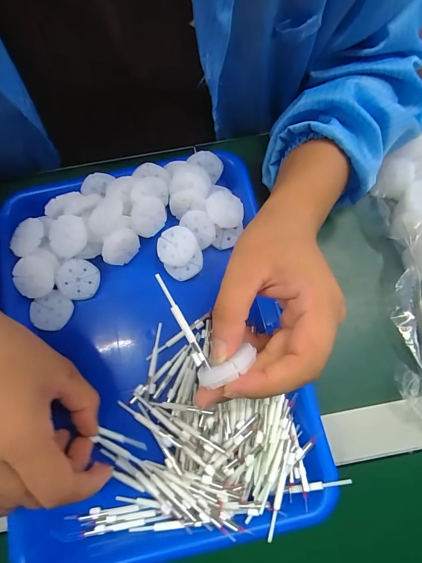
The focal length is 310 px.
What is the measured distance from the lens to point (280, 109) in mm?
329

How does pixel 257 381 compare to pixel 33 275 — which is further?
pixel 33 275

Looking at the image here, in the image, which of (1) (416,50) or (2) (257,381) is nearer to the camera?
(2) (257,381)

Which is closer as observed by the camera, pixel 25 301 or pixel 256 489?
pixel 256 489

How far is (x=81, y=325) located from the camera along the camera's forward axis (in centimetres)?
29.7

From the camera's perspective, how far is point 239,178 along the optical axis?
0.313 meters

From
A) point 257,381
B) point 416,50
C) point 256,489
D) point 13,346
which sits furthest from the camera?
point 416,50

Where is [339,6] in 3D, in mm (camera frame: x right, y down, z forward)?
(95, -203, 233)

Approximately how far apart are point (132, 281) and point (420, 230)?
277 mm

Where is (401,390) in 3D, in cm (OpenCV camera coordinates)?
(16.1, 9.2, 26.7)

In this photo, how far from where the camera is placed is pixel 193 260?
299mm

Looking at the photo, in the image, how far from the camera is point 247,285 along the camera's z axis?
196mm

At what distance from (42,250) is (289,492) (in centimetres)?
29.1

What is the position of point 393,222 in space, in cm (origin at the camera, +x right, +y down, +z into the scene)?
(17.9, -5.8, 30.9)

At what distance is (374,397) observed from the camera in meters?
0.280

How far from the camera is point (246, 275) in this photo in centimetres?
20.0

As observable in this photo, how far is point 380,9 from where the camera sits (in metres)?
0.234

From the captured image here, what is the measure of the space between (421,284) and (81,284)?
1.025 ft

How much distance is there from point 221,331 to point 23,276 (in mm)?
205

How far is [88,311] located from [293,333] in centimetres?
20.3

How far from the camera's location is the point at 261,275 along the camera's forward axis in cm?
19.9

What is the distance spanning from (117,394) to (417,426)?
10.29 inches

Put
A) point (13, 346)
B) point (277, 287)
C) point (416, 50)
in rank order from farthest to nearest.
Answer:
point (416, 50) → point (13, 346) → point (277, 287)
